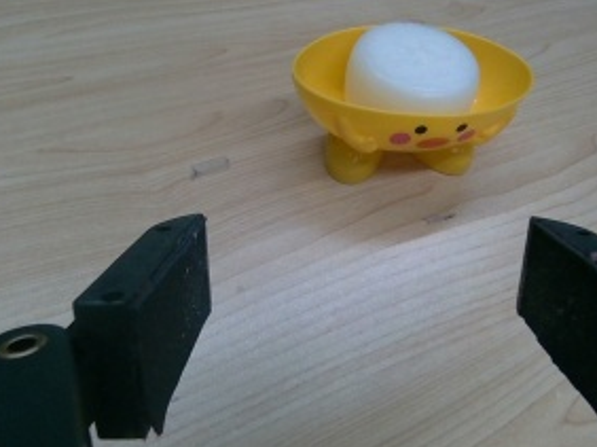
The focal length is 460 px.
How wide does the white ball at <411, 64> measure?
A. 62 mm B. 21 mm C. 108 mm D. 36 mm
A. 62 mm
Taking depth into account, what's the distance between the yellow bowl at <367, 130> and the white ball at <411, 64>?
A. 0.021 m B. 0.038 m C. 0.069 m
B. 0.038 m
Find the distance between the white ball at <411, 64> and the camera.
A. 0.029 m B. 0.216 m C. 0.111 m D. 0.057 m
B. 0.216 m
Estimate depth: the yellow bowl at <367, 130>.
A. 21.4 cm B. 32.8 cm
A. 21.4 cm
